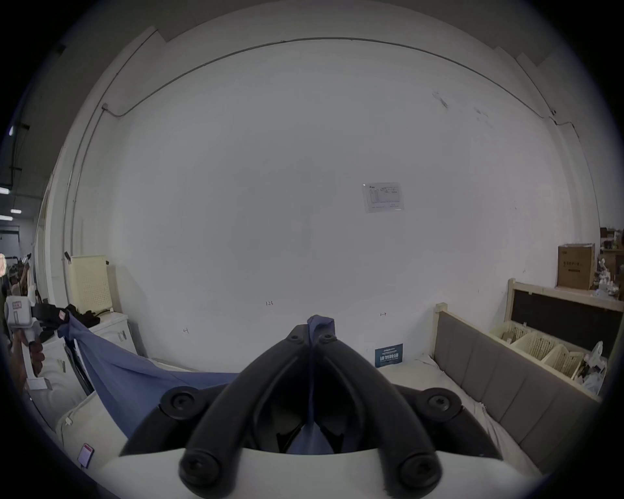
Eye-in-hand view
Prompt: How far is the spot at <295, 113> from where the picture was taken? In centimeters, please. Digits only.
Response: 94.5

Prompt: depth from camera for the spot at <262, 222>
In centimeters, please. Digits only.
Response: 95.8

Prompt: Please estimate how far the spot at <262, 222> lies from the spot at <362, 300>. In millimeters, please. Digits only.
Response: 675

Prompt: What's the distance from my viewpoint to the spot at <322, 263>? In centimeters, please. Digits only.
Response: 94.2

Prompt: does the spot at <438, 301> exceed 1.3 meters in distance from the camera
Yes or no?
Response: no

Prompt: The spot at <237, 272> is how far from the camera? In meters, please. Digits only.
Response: 0.963

